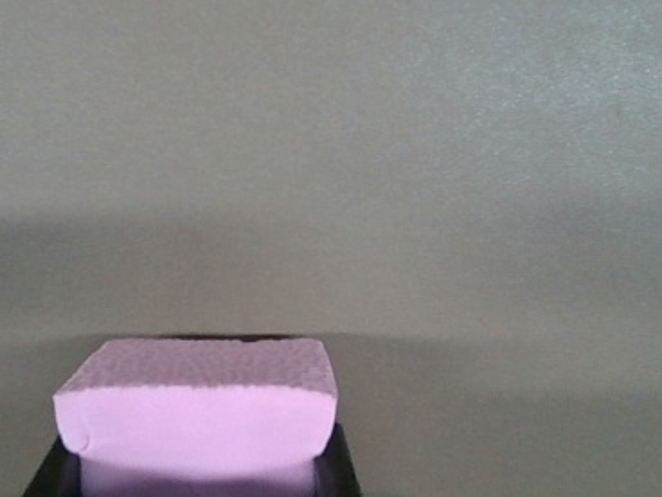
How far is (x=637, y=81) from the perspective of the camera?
0.683 feet

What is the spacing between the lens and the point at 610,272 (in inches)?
8.43

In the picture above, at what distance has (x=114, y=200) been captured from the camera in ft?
0.665

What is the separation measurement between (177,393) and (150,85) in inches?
4.07

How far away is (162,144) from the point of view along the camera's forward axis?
7.94 inches

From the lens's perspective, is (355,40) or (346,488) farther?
(355,40)

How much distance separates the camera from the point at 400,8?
202 mm

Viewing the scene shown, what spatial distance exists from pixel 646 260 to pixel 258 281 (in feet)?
0.372

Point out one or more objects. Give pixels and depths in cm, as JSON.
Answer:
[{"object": "pink block", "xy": [196, 458], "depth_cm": 13.4}]

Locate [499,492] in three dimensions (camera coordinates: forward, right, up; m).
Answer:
(0.220, 0.050, -0.073)

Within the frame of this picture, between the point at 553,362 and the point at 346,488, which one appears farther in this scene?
the point at 553,362

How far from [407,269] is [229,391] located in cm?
8.9

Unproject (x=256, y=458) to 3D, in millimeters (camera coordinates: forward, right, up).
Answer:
(136, -15, -40)

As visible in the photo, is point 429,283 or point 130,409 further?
point 429,283

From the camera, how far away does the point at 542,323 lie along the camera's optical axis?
0.705ft

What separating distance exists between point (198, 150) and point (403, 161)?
60 mm

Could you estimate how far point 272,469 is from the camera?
13.6cm

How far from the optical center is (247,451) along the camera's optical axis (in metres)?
0.135
